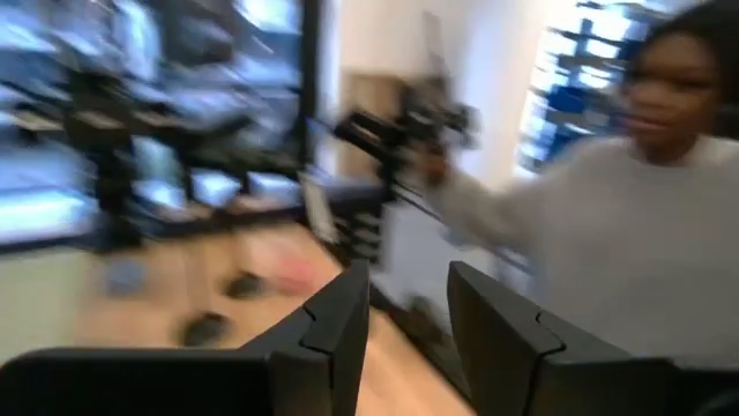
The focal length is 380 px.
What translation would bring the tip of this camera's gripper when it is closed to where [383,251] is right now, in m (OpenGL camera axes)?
(0.021, -0.092, -0.937)

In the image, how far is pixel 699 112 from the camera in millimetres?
524

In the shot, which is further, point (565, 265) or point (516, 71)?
point (516, 71)

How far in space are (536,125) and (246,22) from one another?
9.440ft

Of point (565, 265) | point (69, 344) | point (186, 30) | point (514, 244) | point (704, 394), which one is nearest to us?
point (704, 394)

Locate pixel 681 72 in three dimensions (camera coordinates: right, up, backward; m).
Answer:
(0.426, 0.192, -0.510)

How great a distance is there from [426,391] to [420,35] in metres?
3.274

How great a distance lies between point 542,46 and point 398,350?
3348 millimetres

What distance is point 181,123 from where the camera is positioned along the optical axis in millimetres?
582

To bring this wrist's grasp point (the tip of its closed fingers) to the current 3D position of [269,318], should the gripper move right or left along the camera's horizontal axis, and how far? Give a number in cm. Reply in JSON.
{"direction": "left", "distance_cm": 16.7}

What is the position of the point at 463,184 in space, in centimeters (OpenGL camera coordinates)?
(21.0, 6.3, -86.6)

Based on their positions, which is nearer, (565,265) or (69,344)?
(69,344)

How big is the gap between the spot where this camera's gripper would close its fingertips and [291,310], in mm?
515

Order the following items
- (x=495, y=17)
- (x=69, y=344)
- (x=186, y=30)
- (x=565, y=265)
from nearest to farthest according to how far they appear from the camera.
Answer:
(x=69, y=344) → (x=565, y=265) → (x=186, y=30) → (x=495, y=17)

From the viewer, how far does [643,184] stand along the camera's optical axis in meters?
0.634

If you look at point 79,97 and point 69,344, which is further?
point 79,97

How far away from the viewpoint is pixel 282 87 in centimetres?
131.2

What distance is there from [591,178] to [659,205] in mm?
121

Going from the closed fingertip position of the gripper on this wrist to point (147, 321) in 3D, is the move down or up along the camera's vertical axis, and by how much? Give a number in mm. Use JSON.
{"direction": "down", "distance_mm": 140}

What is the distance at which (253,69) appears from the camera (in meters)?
1.265

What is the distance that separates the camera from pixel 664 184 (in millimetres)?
611

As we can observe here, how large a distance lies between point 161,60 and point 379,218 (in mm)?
788

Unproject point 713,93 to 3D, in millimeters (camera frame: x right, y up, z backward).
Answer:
(468, 163, -509)

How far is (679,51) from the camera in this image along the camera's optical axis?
0.506 metres

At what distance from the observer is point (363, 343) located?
8.8 cm

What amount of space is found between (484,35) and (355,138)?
261.7 centimetres

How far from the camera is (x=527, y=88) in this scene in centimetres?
325.4
